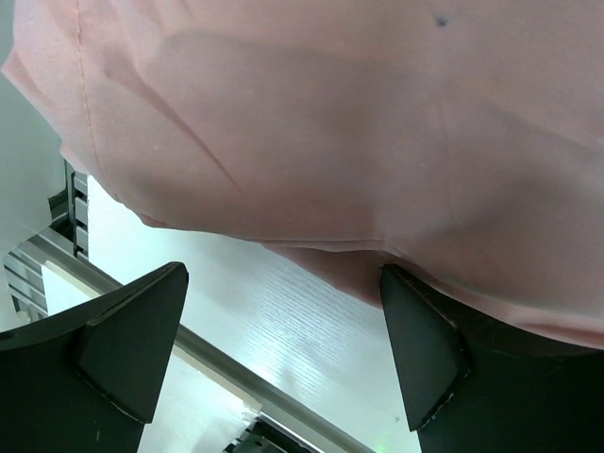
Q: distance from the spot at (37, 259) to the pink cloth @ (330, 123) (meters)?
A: 0.268 meters.
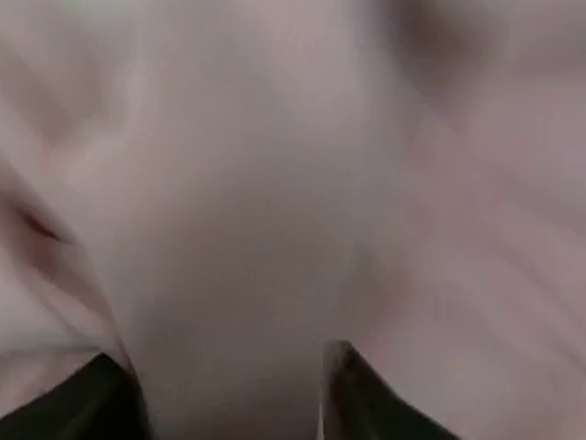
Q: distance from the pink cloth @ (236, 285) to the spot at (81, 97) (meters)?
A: 0.052 meters.
